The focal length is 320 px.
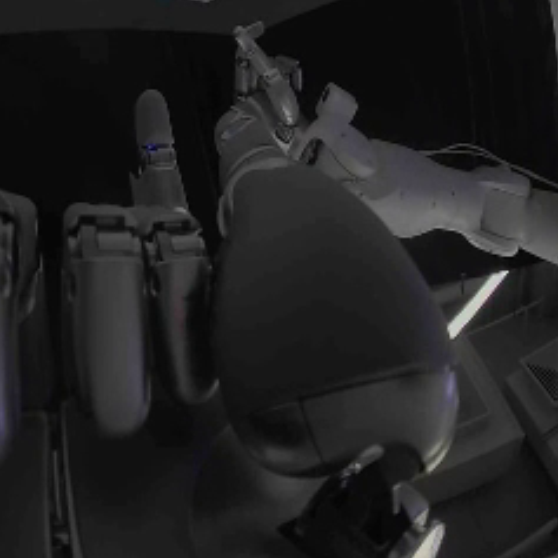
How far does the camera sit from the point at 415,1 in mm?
1189

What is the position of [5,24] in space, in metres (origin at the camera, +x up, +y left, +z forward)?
(0.208, 0.297, 0.209)

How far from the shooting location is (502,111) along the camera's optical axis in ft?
4.33

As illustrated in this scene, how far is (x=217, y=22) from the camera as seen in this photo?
1.799 feet

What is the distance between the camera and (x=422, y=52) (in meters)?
1.26

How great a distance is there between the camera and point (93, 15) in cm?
29.9

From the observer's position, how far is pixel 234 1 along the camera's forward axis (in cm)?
46.7

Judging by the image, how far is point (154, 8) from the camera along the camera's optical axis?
0.36 m

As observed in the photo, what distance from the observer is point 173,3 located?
14.94 inches

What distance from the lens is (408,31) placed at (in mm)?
1233
